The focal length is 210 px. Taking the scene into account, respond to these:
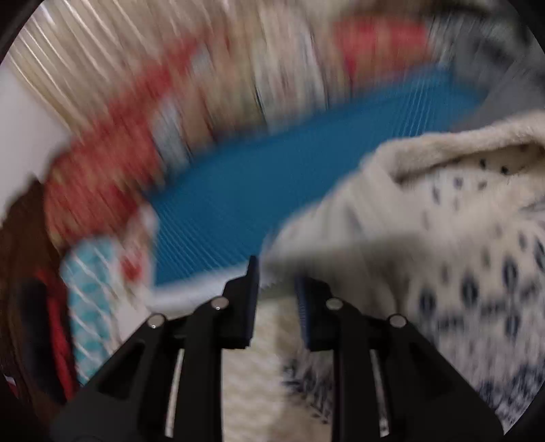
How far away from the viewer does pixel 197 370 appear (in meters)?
0.046

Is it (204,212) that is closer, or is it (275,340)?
(275,340)

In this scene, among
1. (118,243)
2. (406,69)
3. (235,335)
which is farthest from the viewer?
(118,243)

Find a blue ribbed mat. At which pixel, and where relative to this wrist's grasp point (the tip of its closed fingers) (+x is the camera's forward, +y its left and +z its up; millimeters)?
[273,190], offset (215, 4, 77)

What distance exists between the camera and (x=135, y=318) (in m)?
0.379

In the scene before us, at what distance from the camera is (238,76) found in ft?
1.172

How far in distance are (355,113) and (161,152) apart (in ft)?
1.432

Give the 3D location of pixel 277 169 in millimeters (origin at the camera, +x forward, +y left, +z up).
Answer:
(361, -3, 82)

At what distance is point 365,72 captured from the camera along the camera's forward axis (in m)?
0.319

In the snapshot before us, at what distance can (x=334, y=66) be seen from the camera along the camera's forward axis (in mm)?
321

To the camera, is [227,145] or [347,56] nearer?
[347,56]

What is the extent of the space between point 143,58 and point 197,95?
0.659 feet

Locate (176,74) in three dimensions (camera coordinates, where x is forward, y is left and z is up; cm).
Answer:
(37.0, 23.1, 33.2)

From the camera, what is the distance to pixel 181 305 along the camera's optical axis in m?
0.329

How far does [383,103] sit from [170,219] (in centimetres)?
51.0

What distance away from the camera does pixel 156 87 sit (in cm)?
37.9

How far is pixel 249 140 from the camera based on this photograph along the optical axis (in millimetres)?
421

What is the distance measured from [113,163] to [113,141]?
6.3 cm
